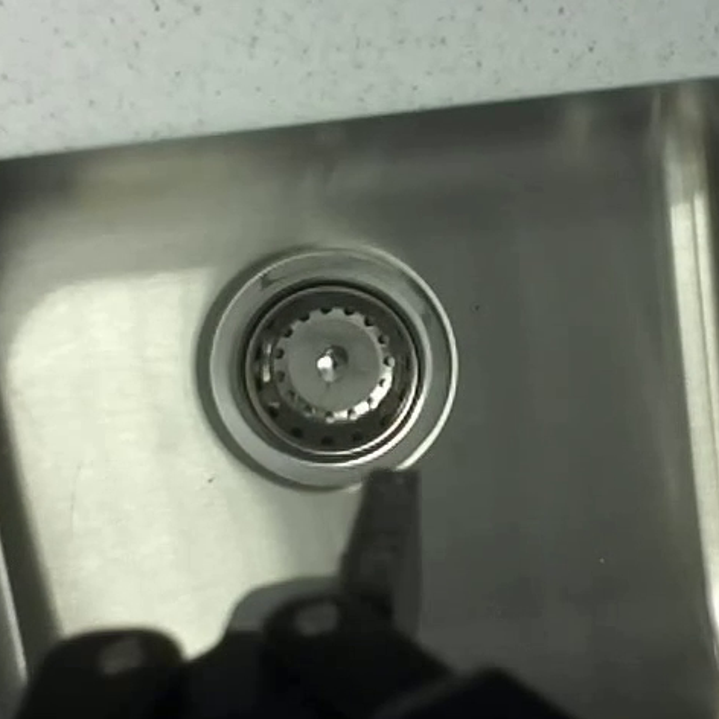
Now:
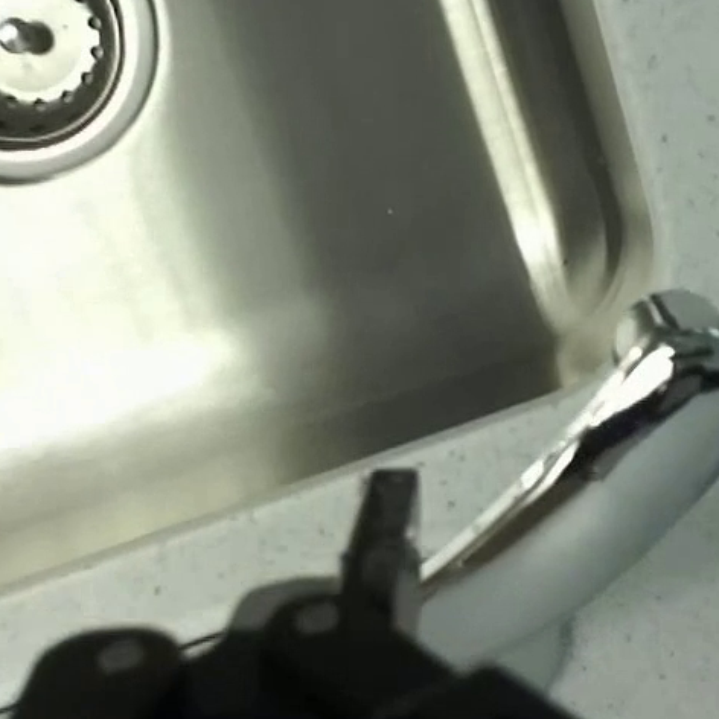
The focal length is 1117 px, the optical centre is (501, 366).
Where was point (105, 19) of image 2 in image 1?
[407, 369]
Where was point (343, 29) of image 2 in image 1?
[599, 413]
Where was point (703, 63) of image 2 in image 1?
out of view
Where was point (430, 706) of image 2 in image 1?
on the gripper
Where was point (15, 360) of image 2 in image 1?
hidden
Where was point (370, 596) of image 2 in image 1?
on the gripper
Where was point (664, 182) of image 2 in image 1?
out of view
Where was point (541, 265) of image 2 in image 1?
out of view
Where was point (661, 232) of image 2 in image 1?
out of view
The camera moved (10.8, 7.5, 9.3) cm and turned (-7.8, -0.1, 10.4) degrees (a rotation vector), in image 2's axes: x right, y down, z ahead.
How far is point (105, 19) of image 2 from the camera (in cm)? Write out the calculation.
In image 1: (407, 369)
Lens distortion: small
Corrected for the turn = (407, 369) rotated by (7.8, 0.1, -10.4) degrees = (396, 234)
Disparity in x = 396 - 105 = 291 px
Pixels from centre = 396 - 501 = -105 px
Depth = (focal length · move right - pixels from centre · move ahead) / disparity = (1117 · 10.8 - (-105) · 9.3) / 291 = (12063.6 - (-976.5)) / 291 = 13040.1 / 291 = 44.8 cm
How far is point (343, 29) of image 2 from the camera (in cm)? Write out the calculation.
In image 1: (599, 413)
Lens distortion: small
Corrected for the turn = (599, 413) rotated by (7.8, 0.1, -10.4) degrees = (594, 243)
Disparity in x = 594 - 343 = 251 px
Pixels from centre = 594 - 501 = 93 px
Depth = (focal length · move right - pixels from centre · move ahead) / disparity = (1117 · 10.8 - 93 · 9.3) / 251 = (12063.6 - 864.9) / 251 = 11198.7 / 251 = 44.6 cm
